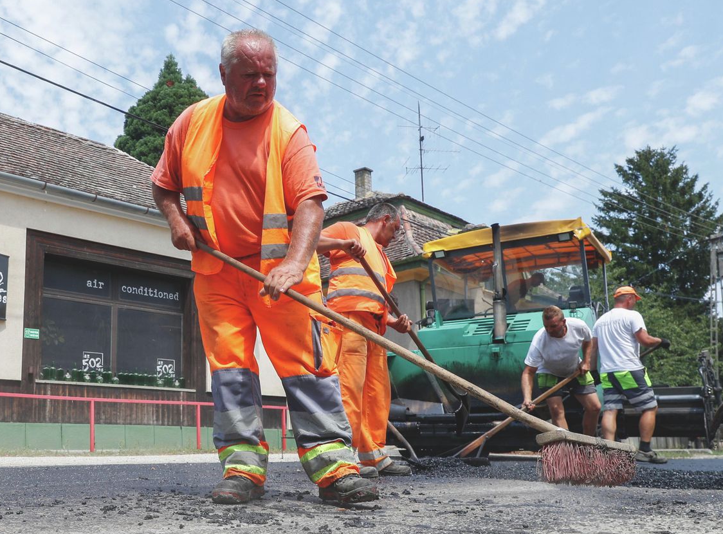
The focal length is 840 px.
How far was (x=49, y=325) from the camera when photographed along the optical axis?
13418 mm

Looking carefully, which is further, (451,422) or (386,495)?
(451,422)

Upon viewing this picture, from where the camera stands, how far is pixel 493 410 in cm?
749

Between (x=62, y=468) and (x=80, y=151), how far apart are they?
11.4 meters

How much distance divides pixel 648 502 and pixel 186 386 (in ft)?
39.9

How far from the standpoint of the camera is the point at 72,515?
3.00m

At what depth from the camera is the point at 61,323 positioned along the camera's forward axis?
13611mm

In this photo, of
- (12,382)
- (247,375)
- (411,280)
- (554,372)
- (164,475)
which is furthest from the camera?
(411,280)

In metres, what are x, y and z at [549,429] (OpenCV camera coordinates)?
(0.91, 0.79, 4.07)

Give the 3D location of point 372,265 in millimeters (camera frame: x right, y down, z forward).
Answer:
(80, -11, 5945)

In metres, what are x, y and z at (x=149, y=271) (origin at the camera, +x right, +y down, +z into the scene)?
(-3.75, 0.07, 14.87)

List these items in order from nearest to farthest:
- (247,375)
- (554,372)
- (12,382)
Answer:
(247,375) < (554,372) < (12,382)

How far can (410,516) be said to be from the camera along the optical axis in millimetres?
3197

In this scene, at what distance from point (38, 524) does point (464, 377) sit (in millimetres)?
5610

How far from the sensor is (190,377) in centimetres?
1533

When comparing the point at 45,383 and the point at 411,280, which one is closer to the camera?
the point at 45,383

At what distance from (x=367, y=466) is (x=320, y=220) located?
7.86 ft

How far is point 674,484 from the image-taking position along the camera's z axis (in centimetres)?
541

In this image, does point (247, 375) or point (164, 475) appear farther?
point (164, 475)

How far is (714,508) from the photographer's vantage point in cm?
375

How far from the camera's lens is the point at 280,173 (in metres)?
3.79

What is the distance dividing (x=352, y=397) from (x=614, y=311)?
3.46m

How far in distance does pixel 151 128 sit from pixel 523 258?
27903mm
